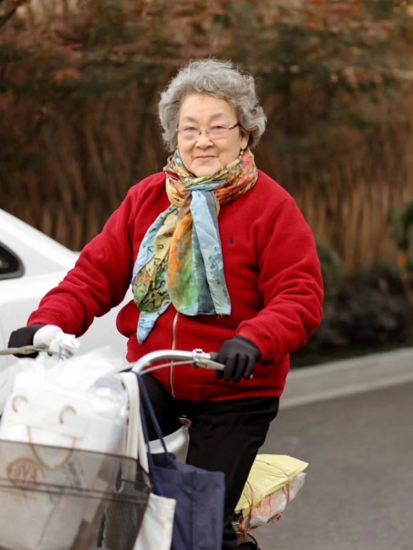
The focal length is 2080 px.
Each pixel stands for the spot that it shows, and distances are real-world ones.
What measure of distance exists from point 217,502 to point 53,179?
41.2 feet

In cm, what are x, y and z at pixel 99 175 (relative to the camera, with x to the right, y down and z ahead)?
(-93, -87, 1801)

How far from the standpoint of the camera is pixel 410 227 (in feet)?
67.9

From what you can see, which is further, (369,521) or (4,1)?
(4,1)

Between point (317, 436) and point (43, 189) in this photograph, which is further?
point (43, 189)

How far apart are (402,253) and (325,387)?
4.44 metres

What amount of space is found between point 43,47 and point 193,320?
7.93 meters

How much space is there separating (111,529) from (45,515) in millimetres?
215

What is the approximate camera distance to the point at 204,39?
53.0 feet

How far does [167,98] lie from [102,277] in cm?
57

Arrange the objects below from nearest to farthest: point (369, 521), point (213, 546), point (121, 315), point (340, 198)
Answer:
point (213, 546) → point (121, 315) → point (369, 521) → point (340, 198)

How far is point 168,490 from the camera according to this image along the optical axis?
5127mm

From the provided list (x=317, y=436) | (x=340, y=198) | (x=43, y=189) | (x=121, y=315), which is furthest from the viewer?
(x=340, y=198)

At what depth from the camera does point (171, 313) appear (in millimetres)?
5911

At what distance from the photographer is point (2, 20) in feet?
46.6

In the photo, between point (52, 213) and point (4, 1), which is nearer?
point (4, 1)

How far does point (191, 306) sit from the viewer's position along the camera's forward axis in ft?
19.0

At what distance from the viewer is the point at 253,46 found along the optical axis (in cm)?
1720

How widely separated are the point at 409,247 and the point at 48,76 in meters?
7.33

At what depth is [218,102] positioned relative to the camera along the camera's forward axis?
5.95 m

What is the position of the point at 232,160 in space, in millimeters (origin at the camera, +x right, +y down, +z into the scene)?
(76, -334, 6030)

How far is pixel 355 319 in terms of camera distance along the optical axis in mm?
19838

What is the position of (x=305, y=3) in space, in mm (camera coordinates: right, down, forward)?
(802, -2188, 16745)
